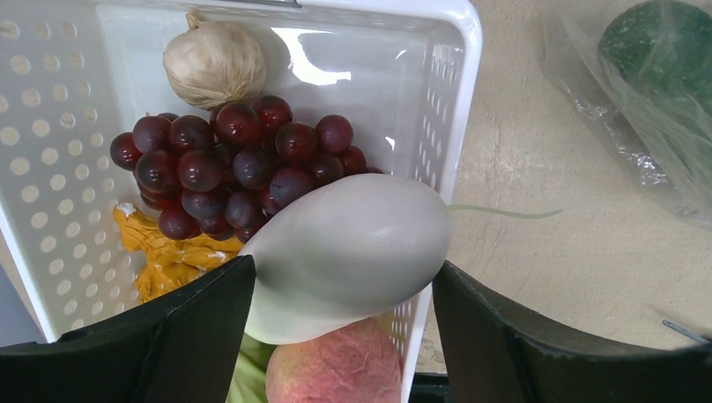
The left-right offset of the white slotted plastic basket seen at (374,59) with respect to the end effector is 1.5 centimetres right.
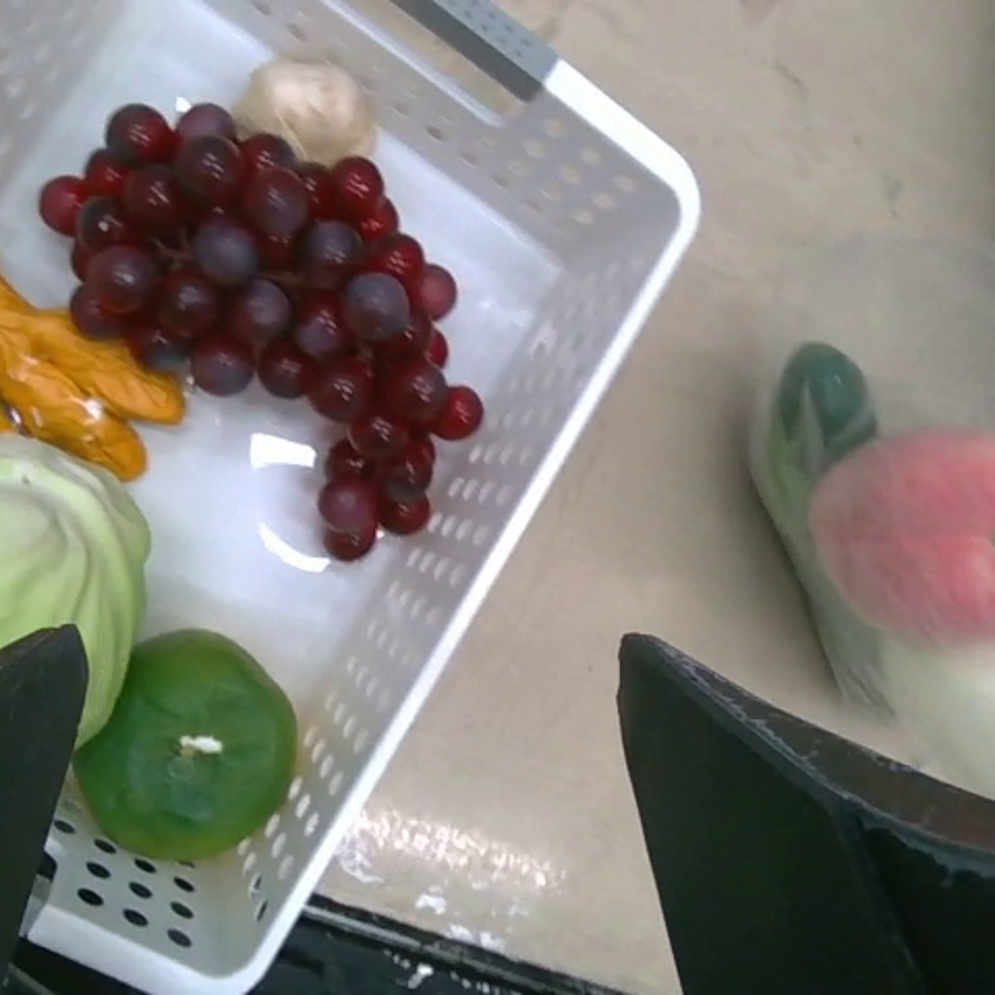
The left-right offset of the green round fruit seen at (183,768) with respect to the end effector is 5.8 centimetres left.
